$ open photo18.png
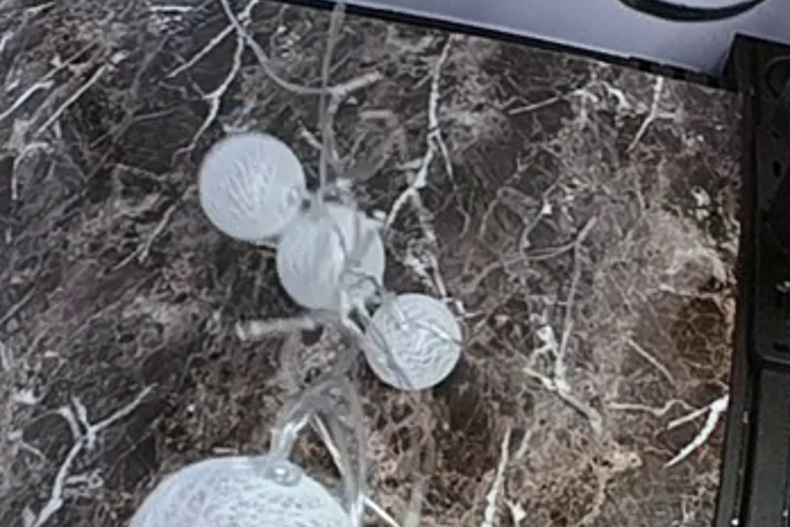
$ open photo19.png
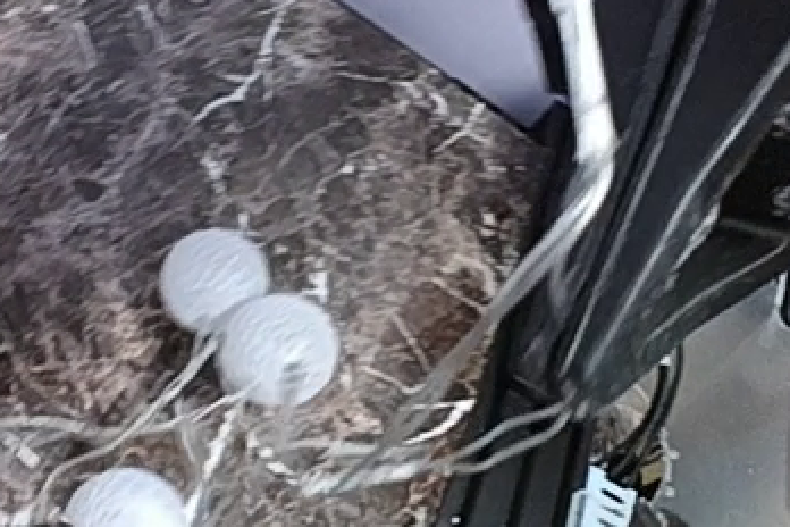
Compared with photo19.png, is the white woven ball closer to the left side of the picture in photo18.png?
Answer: no
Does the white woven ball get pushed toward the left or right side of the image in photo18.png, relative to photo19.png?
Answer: right
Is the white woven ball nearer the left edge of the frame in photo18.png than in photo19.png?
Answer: no
